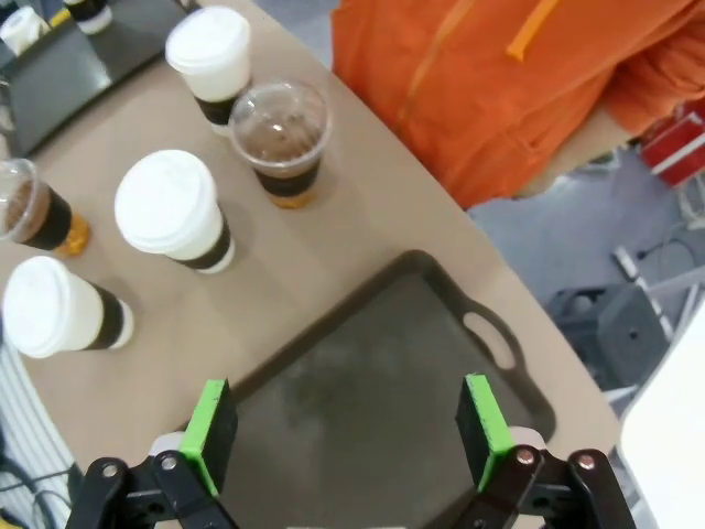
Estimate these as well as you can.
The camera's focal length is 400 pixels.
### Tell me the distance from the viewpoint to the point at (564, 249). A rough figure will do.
Its depth is about 155 centimeters.

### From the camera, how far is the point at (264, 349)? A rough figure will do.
Looks like 44 centimeters.

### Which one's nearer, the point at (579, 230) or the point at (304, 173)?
The point at (304, 173) is the nearer one.

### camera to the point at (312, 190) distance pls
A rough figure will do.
The point at (312, 190) sits about 46 centimeters away.

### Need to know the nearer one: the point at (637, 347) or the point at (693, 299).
The point at (637, 347) is in front.

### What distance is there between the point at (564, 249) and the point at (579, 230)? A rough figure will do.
Somewhere around 14 centimeters.

